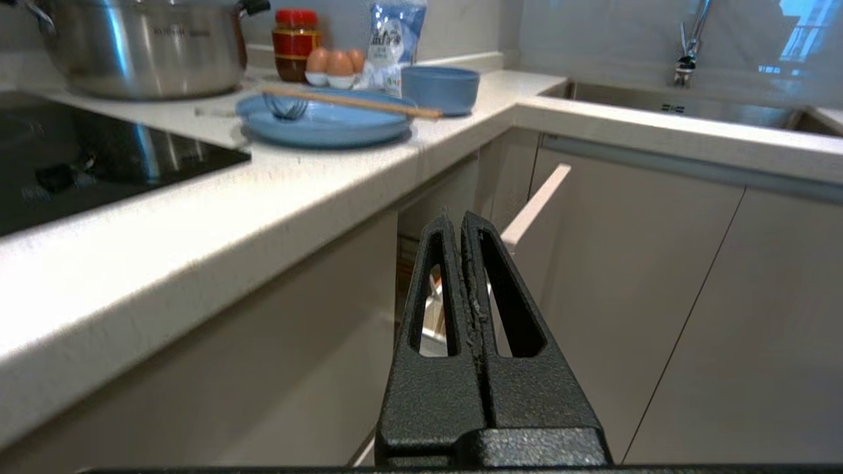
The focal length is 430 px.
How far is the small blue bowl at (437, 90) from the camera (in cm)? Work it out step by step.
Actual size ~ 10.4 cm
Edges: (402, 88), (477, 94)
Size in pixels = sqrt((477 - 402)**2 + (94 - 88)**2) = 75 px
Distance from the camera = focal length * actual size / size in pixels = 430 * 10.4 / 75 = 59.6 cm
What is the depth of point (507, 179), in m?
0.80
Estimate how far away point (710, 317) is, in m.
0.74
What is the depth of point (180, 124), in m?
0.47
